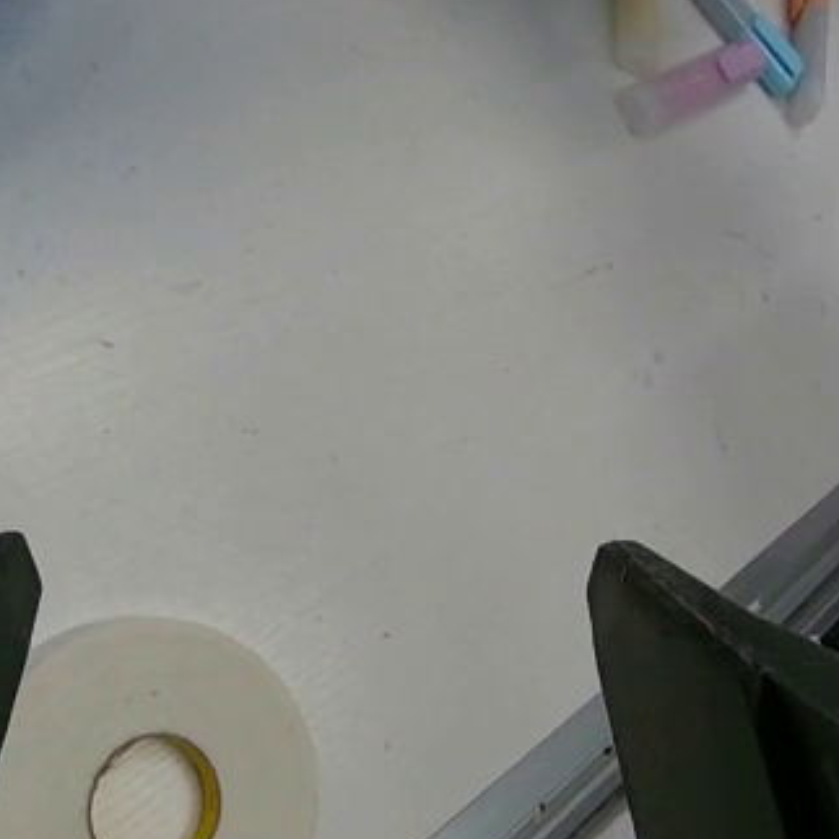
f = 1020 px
Is the strip of image to the left of the white tape roll narrower than the strip to its right?
A) yes
B) no
A
From the camera's view, which way should the gripper move to get away from the white tape roll: right or left?
A) left
B) right
B
